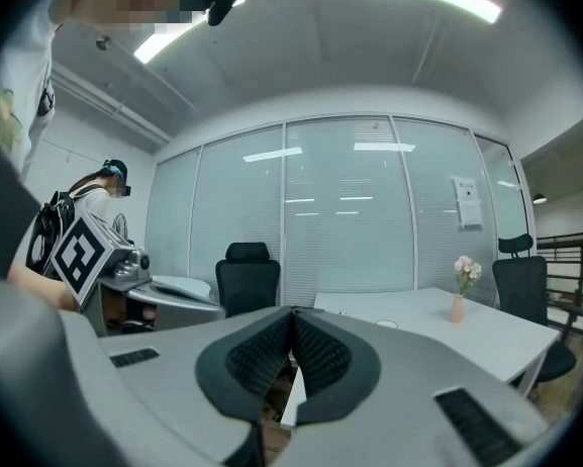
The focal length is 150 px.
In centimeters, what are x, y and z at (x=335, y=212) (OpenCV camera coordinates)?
(36.8, -17.1, 122.8)

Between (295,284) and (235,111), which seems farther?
(235,111)

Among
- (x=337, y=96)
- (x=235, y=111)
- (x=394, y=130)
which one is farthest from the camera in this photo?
(x=235, y=111)

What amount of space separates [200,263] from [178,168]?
1.428 metres

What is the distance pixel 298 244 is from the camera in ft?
4.185

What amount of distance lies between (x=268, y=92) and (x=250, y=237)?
6.180ft

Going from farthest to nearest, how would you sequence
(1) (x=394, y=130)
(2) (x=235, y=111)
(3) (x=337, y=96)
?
(2) (x=235, y=111), (3) (x=337, y=96), (1) (x=394, y=130)

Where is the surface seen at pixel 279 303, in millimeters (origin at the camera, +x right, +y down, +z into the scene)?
(-105, 613, 1262)

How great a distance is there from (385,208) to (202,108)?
2939mm

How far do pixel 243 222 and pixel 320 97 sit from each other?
1652 millimetres

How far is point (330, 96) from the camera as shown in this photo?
1345 mm

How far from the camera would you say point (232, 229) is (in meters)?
1.435

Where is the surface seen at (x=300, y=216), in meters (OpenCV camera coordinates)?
(0.078, -0.143, 1.294)

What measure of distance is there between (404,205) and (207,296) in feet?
5.748

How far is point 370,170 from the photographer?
1.189 metres

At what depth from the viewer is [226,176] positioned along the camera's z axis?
1.525 meters

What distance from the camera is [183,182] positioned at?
1703 mm

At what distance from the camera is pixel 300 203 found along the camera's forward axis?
4.285ft

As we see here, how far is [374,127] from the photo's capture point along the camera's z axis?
1209 mm

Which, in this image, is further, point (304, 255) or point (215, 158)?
point (215, 158)

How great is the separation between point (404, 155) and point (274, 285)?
5.384 ft

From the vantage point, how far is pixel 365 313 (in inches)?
28.66

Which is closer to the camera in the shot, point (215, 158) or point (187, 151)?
point (215, 158)
